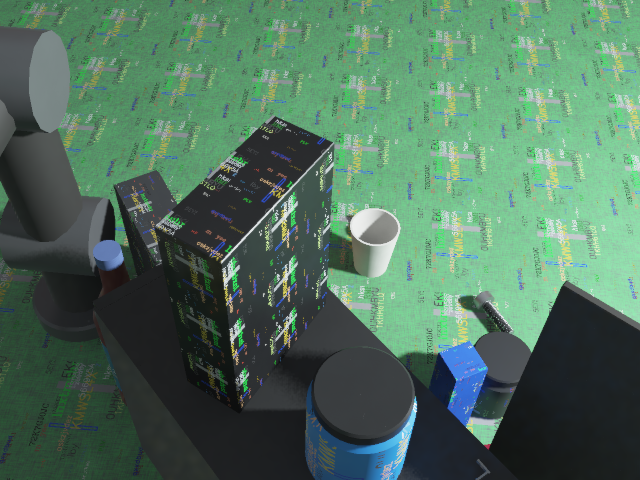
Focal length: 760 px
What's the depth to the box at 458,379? 87.6cm from the camera.
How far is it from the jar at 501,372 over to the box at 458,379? Close to 12.4cm.
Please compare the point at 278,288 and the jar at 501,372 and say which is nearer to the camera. The point at 278,288.
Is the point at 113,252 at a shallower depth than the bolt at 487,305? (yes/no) yes
